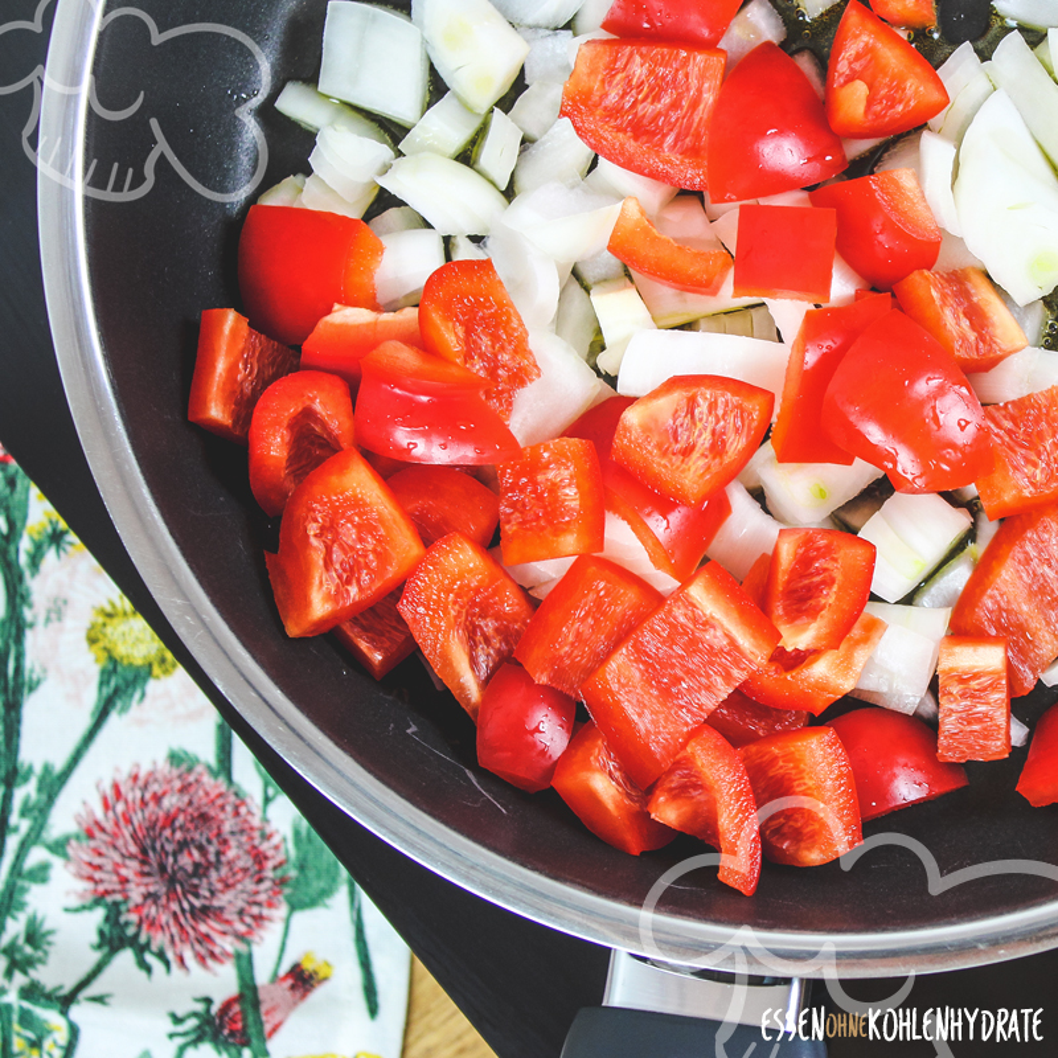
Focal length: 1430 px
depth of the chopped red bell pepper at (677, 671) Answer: 25cm.
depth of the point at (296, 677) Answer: 26cm.
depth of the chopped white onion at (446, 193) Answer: 28cm.
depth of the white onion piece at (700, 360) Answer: 27cm.
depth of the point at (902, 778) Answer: 26cm.
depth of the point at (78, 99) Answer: 25cm.
